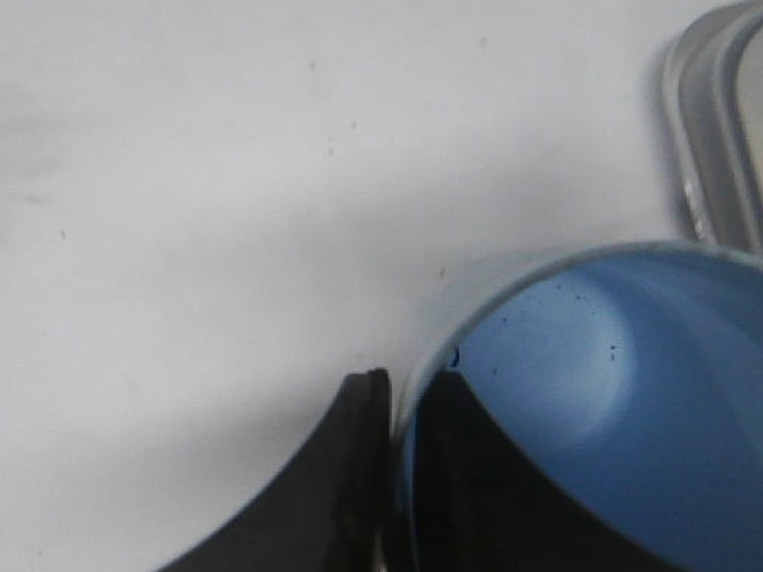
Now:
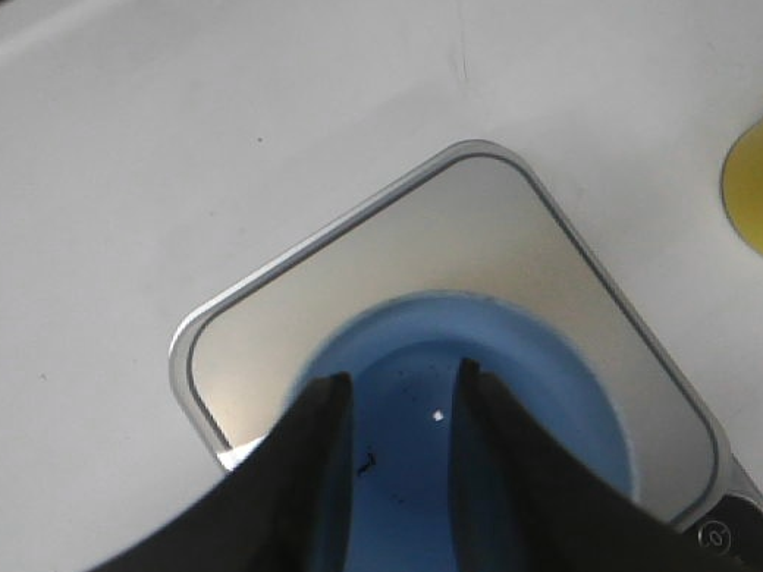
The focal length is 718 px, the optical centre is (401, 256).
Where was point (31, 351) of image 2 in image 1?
[476, 15]
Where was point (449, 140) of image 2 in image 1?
out of view
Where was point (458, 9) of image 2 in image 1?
out of view
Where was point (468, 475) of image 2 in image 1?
on the gripper
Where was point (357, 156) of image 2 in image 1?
out of view
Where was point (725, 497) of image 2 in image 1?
out of view
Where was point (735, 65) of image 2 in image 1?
out of view
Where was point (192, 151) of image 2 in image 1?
out of view
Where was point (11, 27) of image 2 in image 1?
out of view
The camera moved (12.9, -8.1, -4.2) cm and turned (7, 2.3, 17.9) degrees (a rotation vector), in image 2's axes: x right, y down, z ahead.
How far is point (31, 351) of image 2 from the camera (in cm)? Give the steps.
Match in image 1: (476, 15)
Lens distortion: small
With the camera's turn undone = (476, 15) rotated by (-7, -2.3, -17.9) degrees = (384, 102)
Shift in x = 384 - 31 = 353 px
Pixels from centre = 384 - 401 = -17 px
Depth = (focal length * move right - pixels from centre * move ahead) / shift = (718 * 12.9 - (-17) * (-4.2)) / 353 = (9262.2 - 71.4) / 353 = 9190.8 / 353 = 26.0 cm
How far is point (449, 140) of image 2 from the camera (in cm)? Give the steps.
Match in image 1: out of view, so can't triangulate
Estimated depth ~ 28.9 cm
